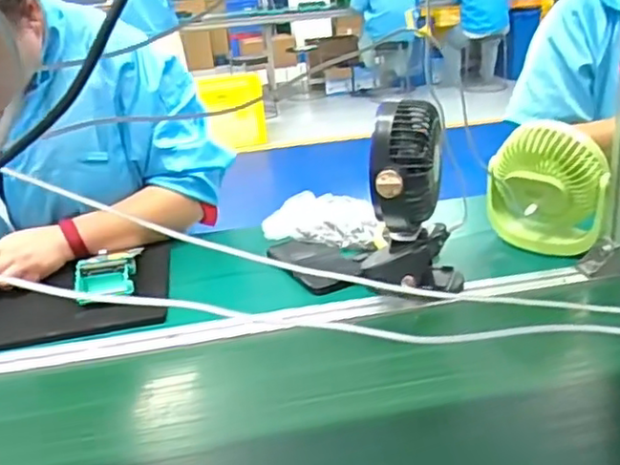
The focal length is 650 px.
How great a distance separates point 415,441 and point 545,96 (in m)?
0.668

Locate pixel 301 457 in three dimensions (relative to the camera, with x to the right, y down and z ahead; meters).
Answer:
(-0.015, 0.406, 1.177)

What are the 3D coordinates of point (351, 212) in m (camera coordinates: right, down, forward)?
(0.063, -0.031, 0.988)

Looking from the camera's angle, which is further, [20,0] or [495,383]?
[495,383]

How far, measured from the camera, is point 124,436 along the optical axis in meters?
1.212

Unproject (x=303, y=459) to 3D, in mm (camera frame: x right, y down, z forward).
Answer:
(-12, 409, 1176)

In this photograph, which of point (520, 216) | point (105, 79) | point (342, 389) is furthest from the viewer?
point (342, 389)

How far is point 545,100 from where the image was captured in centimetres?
120.1

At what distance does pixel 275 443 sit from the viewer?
3.934 feet

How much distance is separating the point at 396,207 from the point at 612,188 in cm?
29.9

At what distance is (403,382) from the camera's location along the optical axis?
1.075 metres

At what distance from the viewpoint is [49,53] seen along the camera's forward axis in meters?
0.968

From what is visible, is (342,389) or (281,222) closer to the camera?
(281,222)

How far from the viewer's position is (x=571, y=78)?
1166 millimetres

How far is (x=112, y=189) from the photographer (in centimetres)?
99.3

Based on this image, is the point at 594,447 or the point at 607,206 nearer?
the point at 607,206

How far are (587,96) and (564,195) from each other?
0.415m

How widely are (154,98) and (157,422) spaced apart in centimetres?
59.9

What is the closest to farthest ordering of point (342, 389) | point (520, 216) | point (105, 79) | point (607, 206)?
point (607, 206) → point (520, 216) → point (105, 79) → point (342, 389)

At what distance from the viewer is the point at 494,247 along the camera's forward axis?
3.183ft

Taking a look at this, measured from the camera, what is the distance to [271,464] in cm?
119.2

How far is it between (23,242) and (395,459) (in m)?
0.677

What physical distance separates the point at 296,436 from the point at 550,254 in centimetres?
57.8
